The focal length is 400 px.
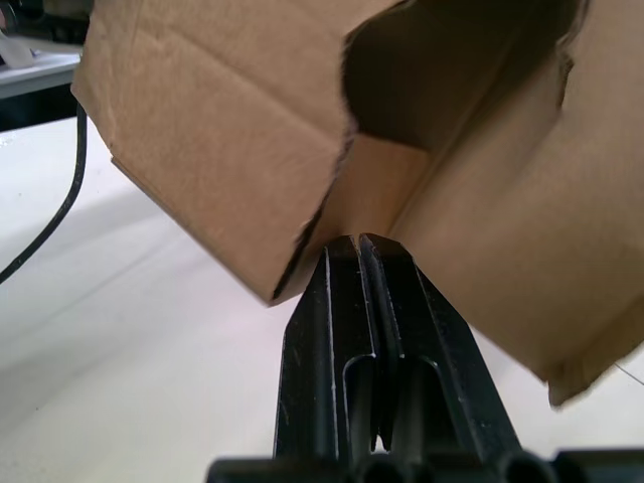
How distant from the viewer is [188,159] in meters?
0.09

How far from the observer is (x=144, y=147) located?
0.323ft

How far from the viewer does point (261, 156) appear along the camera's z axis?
0.08m

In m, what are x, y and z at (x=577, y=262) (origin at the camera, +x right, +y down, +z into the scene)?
(0.055, 0.006, 0.082)

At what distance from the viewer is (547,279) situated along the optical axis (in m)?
0.09

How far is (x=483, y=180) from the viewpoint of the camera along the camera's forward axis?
0.10 meters

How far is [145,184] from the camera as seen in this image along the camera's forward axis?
10.0 centimetres

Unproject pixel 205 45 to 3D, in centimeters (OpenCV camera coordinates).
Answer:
(-2.4, -4.0, 8.3)

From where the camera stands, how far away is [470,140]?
0.11 m

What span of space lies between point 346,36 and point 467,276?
0.07m

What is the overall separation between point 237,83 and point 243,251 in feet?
0.11

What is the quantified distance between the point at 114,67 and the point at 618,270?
0.418 feet

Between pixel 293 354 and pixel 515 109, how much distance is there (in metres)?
0.08

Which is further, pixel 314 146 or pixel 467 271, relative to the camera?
pixel 467 271

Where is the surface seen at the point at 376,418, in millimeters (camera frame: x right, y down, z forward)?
(9, 29, 62)

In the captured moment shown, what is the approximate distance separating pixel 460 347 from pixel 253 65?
6.4cm

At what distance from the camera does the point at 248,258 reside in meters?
0.09

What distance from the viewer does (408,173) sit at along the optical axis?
107 millimetres
